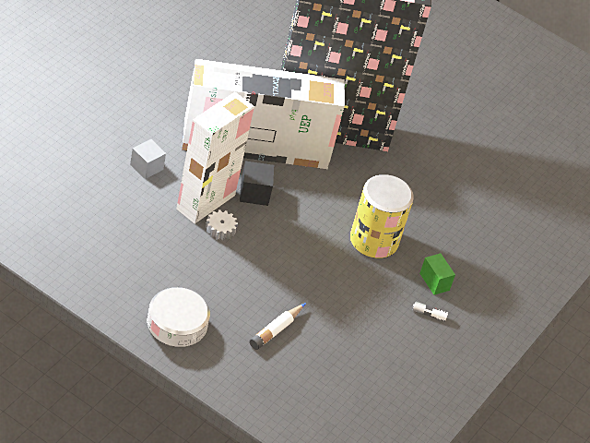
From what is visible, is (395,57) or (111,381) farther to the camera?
(111,381)

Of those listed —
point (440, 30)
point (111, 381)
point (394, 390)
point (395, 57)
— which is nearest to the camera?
point (394, 390)

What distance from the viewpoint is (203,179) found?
264.1 centimetres

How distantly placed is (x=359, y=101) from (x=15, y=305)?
935mm

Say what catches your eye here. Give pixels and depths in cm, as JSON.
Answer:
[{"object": "marker", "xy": [275, 328], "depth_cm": 258.2}, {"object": "battery", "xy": [430, 311], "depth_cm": 265.9}]

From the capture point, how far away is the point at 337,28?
270.2cm

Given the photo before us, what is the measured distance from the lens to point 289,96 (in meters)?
2.73

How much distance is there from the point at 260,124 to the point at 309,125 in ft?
0.24

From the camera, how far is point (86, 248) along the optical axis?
8.672 ft

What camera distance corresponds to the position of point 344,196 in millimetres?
2801

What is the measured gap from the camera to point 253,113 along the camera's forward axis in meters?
2.75

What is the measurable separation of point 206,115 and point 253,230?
0.22 metres

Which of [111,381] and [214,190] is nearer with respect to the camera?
[214,190]

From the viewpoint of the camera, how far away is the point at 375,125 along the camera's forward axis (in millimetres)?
2840

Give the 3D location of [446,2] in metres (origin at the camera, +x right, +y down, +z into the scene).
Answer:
(0.259, -0.375, 3.151)

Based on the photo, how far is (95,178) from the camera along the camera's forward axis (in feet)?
8.98

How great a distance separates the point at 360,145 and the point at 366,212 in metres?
0.23

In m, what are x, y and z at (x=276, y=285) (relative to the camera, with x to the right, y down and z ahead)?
(-0.027, 0.092, 2.658)
